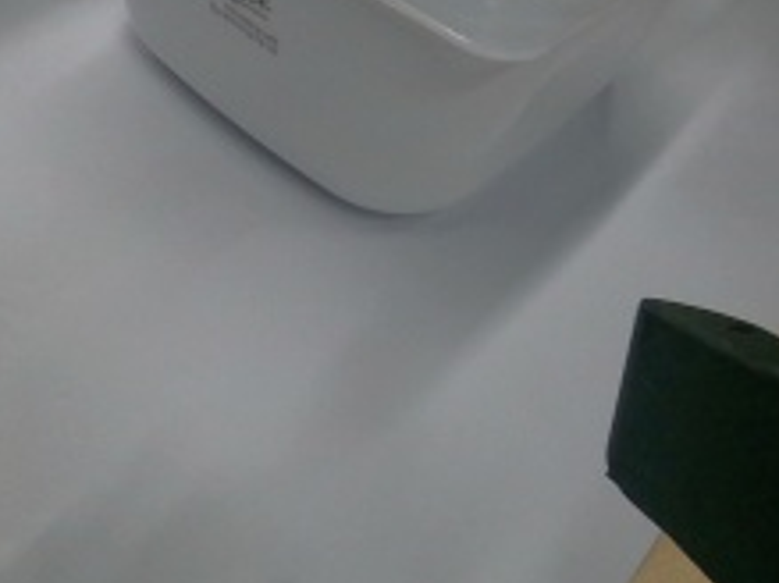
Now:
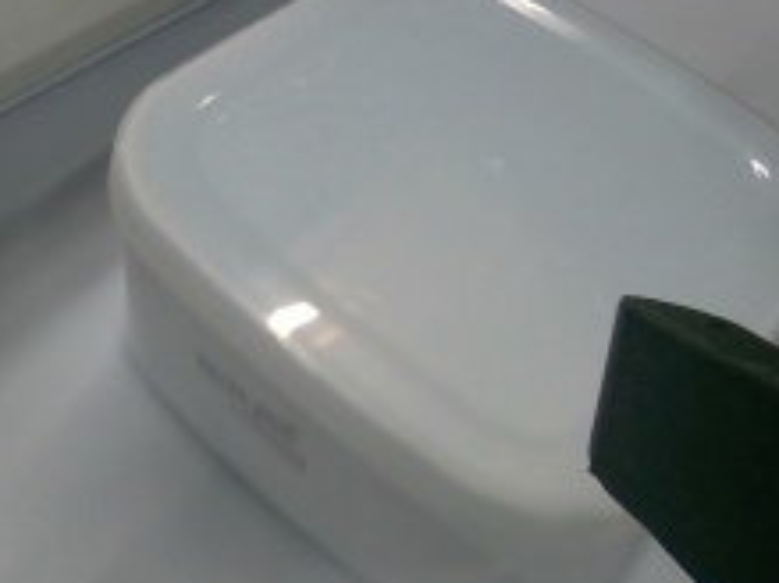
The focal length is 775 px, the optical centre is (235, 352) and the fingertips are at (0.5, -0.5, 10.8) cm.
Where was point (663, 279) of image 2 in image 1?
out of view
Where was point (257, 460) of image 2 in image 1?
[240, 78]
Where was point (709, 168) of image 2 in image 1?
out of view
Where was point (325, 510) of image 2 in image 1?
[302, 107]
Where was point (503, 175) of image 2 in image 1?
out of view
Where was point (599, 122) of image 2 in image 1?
out of view
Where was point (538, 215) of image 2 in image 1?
out of view
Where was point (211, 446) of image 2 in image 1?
[201, 94]
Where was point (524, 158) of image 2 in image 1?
out of view
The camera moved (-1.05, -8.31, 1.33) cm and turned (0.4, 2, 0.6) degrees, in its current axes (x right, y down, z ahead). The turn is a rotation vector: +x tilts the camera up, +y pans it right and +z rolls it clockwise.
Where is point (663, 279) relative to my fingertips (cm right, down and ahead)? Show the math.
In image 1: out of view, so can't triangulate
Depth by eye ≈ 14.2 cm
Right of the camera = (x - centre x) * depth / focal length = (663 - 235) * 14.2 / 775 = 7.8 cm
Down from the camera = (y - centre y) * depth / focal length = (279 - 352) * 14.2 / 775 = -1.3 cm
Offset = (right, down, depth) - fingertips = (7.8, -1.3, 14.2) - (0.5, -0.5, 10.8) = (7.3, -0.8, 3.4) cm
Would the fingertips close on that exact spot? no
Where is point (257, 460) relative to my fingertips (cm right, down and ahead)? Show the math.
In image 1: (240, 78)
Lens distortion: small
With the camera's turn undone = (240, 78) rotated by (-0.4, -2, -0.6) degrees = (210, 84)
Shift in y = 84 - 460 = -376 px
Pixels from centre = 84 - 352 = -268 px
Depth = (focal length * move down - pixels from centre * move ahead) / shift = (775 * (-8.31) - (-268) * 1.33) / (-376) = (-6440.25 - (-356.44)) / (-376) = -6083.81 / (-376) = 16.2 cm
Right of the camera = (x - centre x) * depth / focal length = (257 - 235) * 16.2 / 775 = 0.5 cm
Down from the camera = (y - centre y) * depth / focal length = (460 - 352) * 16.2 / 775 = 2.3 cm
Offset = (right, down, depth) - fingertips = (0.5, 2.3, 16.2) - (0.5, -0.5, 10.8) = (0.0, 2.8, 5.4) cm
Would the fingertips close on that exact spot? no
